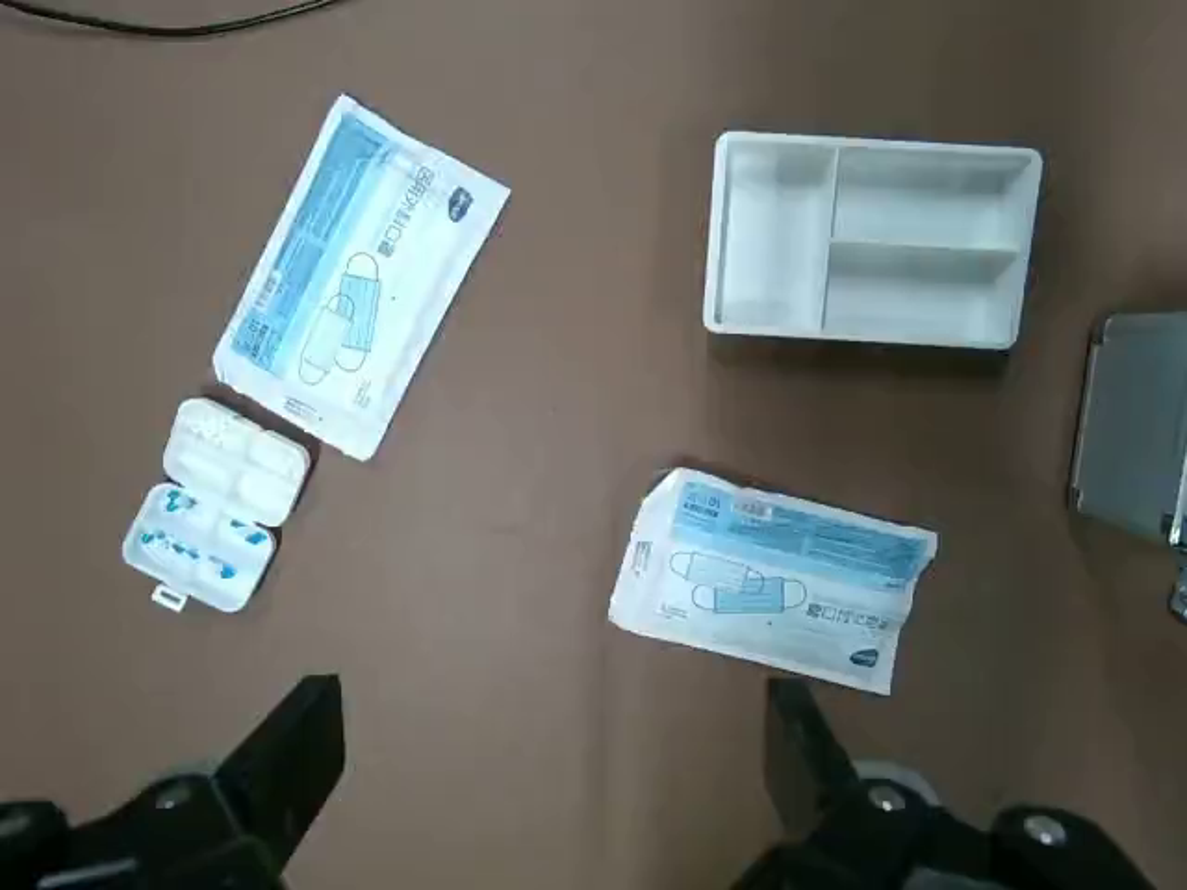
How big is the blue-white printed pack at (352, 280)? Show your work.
Physical size ≈ 24.0 cm
Opposite edges: (282, 413), (424, 144)
Size in pixels = √((424 − 282)² + (413 − 144)²) = 304 px
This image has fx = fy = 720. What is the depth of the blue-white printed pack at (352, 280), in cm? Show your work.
Distance from the camera = focal length × physical size / size in pixels = 720 × 24.0 / 304 = 56.8 cm
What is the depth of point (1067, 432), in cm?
57.6
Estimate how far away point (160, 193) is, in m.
0.563
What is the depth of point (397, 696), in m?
0.622
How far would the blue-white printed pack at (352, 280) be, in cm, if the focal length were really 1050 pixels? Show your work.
Distance from the camera = focal length × physical size / size in pixels = 1050 × 24.0 / 304 = 82.9 cm
